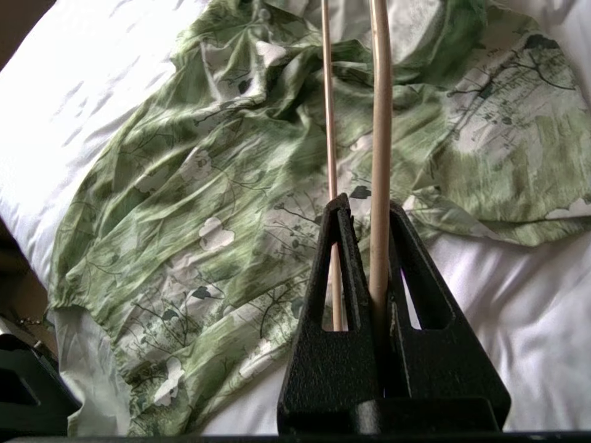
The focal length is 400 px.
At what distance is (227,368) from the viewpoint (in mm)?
408

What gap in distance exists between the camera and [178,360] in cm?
43.7

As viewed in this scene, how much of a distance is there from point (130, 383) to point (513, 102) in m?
0.491

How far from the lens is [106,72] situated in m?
0.659

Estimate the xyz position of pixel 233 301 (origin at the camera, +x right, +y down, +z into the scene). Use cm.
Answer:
(-6.3, 8.1, 41.2)

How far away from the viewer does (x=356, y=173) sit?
0.409 metres

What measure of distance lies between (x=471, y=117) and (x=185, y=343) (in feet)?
1.225

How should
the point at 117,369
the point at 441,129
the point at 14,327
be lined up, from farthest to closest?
1. the point at 14,327
2. the point at 117,369
3. the point at 441,129

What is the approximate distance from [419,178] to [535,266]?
0.408 ft

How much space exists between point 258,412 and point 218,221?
0.683ft

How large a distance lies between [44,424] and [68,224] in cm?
24.2

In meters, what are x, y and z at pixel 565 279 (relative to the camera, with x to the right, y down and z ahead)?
(0.218, 0.047, 0.301)

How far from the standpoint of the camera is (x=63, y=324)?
539 mm

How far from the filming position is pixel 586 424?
0.271m

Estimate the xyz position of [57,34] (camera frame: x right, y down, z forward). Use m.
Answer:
(-0.411, -0.325, 0.730)

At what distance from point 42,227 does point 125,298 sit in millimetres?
225

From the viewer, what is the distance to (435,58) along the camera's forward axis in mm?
378

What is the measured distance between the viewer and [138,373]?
1.489 ft

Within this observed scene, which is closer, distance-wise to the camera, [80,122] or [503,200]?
[503,200]

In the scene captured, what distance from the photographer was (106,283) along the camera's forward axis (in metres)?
0.507

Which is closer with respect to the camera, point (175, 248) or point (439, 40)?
point (439, 40)

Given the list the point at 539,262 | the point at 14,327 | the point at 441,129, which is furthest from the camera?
the point at 14,327

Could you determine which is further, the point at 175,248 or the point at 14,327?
the point at 14,327
